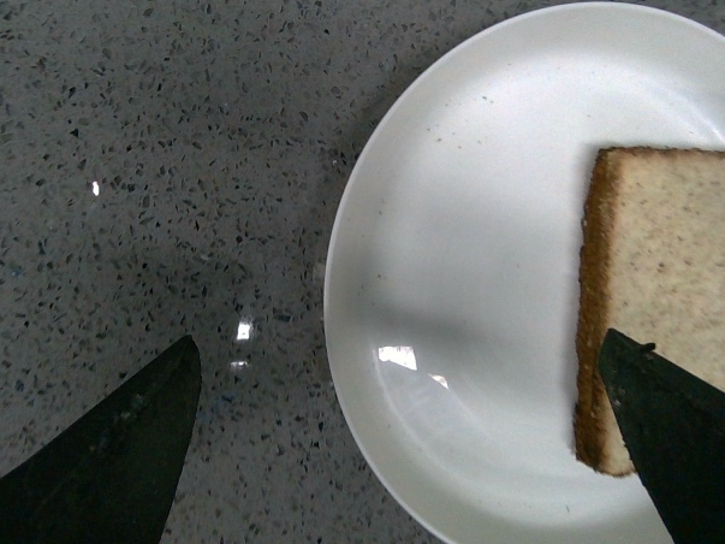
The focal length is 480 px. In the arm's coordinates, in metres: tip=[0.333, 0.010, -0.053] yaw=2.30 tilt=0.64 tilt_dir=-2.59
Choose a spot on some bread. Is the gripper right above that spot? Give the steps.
Bread: at (663, 293)
Where the gripper would land: (359, 338)
Offset right in the picture ~ 0.100 m
Offset up in the picture ~ 0.016 m
Picture right, in the arm's axes = (cos(yaw), sin(yaw)) = (cos(2.30), sin(2.30)) = (-0.666, 0.746)
Picture up, in the arm's axes = (-sin(yaw), cos(yaw)) = (-0.746, -0.666)
Move = offset right * picture right + offset up * picture up = 0.100 * (-0.666, 0.746) + 0.016 * (-0.746, -0.666) = (-0.079, 0.064) m
New position = tip + move = (0.333, 0.010) + (-0.079, 0.064) = (0.254, 0.074) m
Distance to move = sqrt((-0.079)**2 + 0.064**2) = 0.102 m
Lined up (within 0.02 m)? 0.102 >= 0.02, so no
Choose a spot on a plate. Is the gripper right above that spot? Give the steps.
Plate: at (470, 207)
Where the gripper would land: (359, 338)
Offset right in the picture ~ 0.037 m
Offset up in the picture ~ 0.043 m
Picture right, in the arm's axes = (cos(yaw), sin(yaw)) = (cos(2.30), sin(2.30)) = (-0.666, 0.746)
Picture up, in the arm's axes = (-sin(yaw), cos(yaw)) = (-0.746, -0.666)
Move = offset right * picture right + offset up * picture up = 0.037 * (-0.666, 0.746) + 0.043 * (-0.746, -0.666) = (-0.057, -0.001) m
New position = tip + move = (0.333, 0.010) + (-0.057, -0.001) = (0.276, 0.009) m
Distance to move = sqrt((-0.057)**2 + (-0.001)**2) = 0.057 m
Lined up (within 0.02 m)? 0.057 >= 0.02, so no
